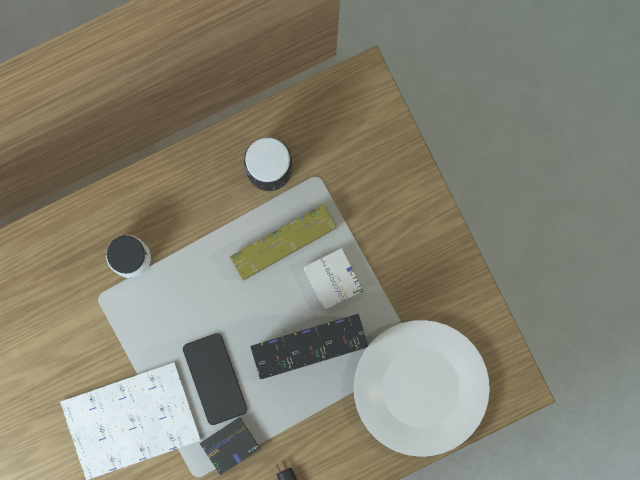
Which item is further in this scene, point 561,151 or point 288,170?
point 561,151

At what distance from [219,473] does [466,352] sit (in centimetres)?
50.0

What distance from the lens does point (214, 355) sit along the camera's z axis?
10.258 ft

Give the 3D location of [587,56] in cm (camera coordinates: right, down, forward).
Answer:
(63.7, -43.7, 406.9)

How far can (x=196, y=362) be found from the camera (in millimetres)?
3125

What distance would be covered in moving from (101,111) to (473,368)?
36.38 inches

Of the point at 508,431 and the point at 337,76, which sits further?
the point at 508,431

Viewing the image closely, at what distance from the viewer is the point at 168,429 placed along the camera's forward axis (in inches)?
122.50

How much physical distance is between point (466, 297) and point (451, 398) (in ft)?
0.615

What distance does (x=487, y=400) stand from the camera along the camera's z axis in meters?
3.108

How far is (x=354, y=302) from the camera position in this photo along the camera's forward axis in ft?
10.316

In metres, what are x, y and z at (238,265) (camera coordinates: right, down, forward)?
(-0.148, 0.046, 3.114)

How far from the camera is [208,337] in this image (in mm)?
3129

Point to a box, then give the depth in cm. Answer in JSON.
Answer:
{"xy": [309, 346], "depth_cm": 297.5}

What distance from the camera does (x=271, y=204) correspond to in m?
3.159

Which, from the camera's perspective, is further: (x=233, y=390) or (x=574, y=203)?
(x=574, y=203)

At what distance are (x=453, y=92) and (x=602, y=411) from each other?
0.828 metres

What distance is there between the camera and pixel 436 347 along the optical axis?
10.273ft
